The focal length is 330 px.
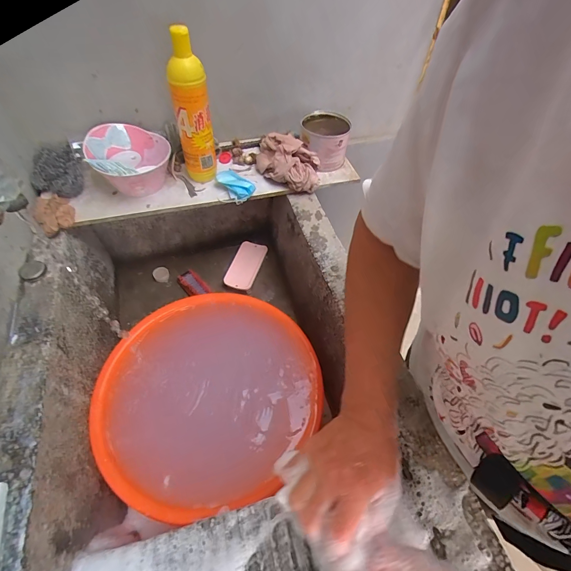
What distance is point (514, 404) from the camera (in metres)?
0.20

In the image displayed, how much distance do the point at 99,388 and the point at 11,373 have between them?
0.12 m

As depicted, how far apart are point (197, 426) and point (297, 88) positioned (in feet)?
2.12

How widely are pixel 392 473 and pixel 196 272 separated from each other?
23.15 inches

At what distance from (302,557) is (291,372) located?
0.766 ft

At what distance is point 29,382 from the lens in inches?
16.29

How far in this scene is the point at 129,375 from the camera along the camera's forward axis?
1.762ft

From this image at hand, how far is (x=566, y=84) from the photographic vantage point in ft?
0.46

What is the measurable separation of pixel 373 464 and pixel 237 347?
30.9 centimetres

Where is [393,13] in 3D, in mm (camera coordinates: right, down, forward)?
(201, -506, 615)

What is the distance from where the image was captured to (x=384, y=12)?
601mm

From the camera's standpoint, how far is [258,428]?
492 millimetres

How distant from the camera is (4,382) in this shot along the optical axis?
1.357 feet

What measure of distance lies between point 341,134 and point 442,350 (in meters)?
0.49

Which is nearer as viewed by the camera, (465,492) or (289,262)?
(465,492)

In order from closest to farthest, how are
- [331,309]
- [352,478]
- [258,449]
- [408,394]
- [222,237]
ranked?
1. [352,478]
2. [408,394]
3. [258,449]
4. [331,309]
5. [222,237]

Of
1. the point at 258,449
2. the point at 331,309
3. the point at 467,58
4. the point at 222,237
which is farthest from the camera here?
the point at 222,237

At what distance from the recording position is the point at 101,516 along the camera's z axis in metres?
0.46

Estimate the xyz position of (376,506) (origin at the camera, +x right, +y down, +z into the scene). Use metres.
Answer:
(0.083, 0.203, 0.303)

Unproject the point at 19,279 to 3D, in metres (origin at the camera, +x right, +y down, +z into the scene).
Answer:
(-0.396, -0.009, 0.492)

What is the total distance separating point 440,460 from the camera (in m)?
0.38

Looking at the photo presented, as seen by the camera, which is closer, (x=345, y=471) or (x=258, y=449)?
(x=345, y=471)

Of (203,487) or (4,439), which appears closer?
(4,439)
